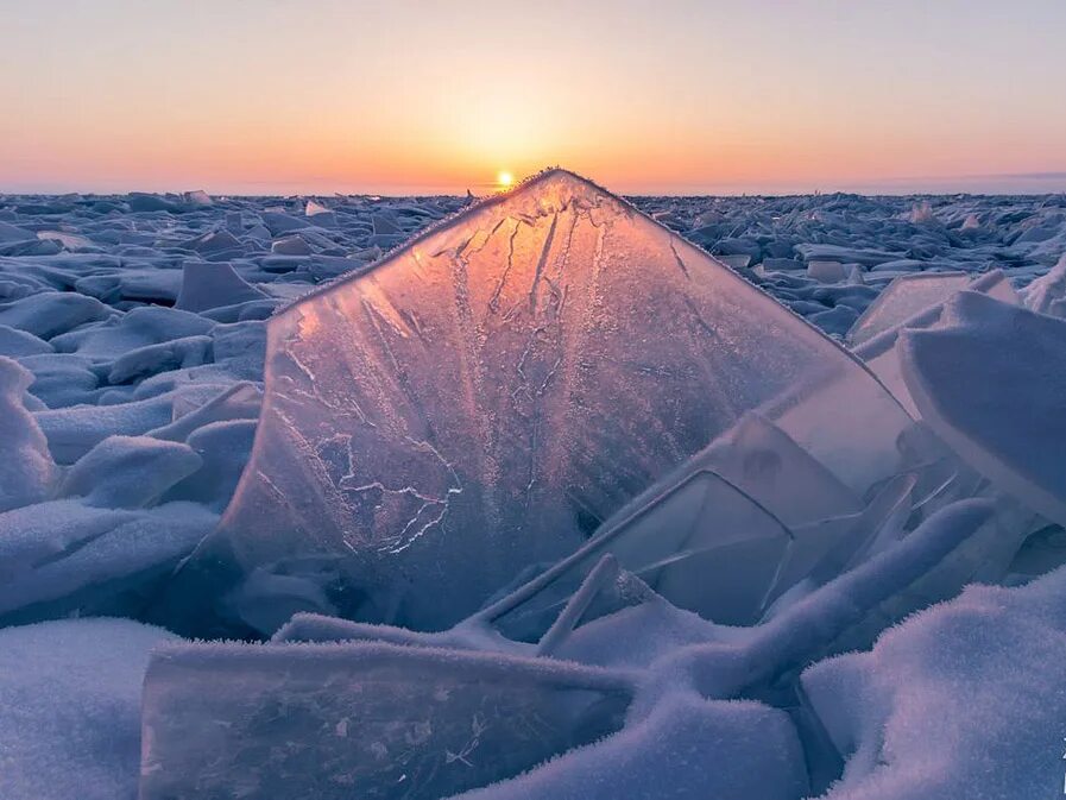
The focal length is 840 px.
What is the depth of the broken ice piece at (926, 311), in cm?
132.0
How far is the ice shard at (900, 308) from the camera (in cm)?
179.6
